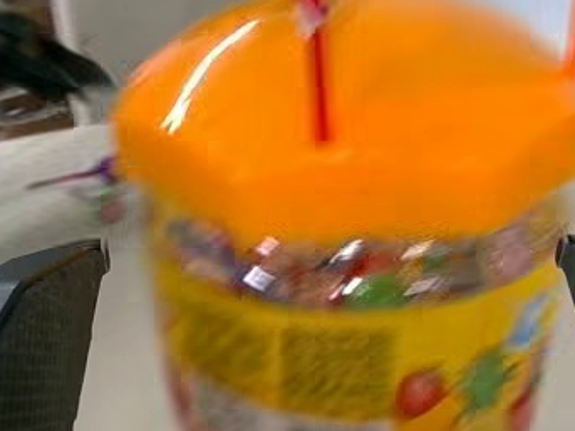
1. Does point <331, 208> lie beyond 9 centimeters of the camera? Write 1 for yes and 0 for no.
1
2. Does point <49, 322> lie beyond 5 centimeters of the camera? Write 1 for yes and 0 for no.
1
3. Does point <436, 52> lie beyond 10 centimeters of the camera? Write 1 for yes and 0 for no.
1
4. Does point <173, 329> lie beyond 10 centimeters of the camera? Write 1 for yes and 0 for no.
1
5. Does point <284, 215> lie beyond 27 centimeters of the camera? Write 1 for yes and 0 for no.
0
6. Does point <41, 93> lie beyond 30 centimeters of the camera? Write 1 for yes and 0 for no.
1
